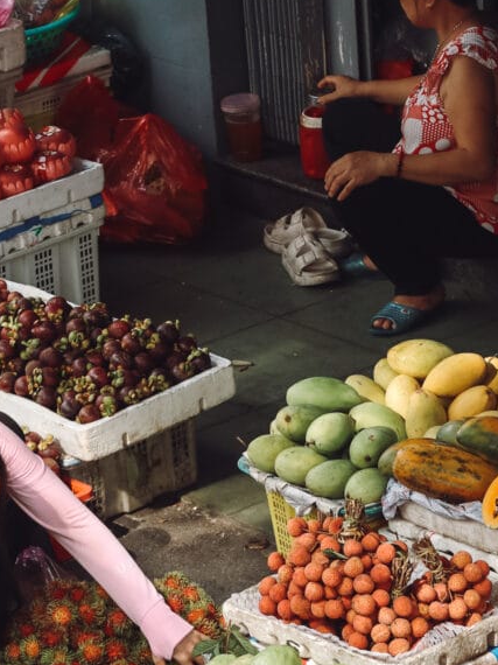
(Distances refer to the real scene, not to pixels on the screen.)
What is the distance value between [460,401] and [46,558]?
1.33m

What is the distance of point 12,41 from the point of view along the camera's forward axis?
7653 millimetres

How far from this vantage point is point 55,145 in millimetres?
7150

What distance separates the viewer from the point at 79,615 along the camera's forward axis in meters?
4.80

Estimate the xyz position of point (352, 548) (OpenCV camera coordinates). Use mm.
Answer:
(274, 570, 4711)

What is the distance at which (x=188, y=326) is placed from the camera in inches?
300

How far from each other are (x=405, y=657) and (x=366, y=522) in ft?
2.34

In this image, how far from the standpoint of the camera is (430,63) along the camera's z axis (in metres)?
7.67

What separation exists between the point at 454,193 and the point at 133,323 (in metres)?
1.58

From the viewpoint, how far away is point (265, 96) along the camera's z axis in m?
8.73

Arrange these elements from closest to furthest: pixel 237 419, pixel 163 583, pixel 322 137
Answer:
1. pixel 163 583
2. pixel 237 419
3. pixel 322 137

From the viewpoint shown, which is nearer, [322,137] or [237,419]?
[237,419]

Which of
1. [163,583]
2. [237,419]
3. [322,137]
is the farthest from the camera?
[322,137]

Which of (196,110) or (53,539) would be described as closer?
(53,539)

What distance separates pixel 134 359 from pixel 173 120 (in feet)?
10.6

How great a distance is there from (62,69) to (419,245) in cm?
209

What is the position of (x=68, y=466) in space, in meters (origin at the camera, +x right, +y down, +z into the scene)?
(-0.59, 0.43, 5.80)

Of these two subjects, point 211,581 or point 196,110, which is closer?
point 211,581

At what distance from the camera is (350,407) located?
5571 millimetres

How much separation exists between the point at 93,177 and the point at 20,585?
8.34 ft

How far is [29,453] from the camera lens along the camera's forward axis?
15.8ft

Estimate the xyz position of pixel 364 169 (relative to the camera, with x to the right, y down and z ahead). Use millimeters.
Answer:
(446, -628, 6973)

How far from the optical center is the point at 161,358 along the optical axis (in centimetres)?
595
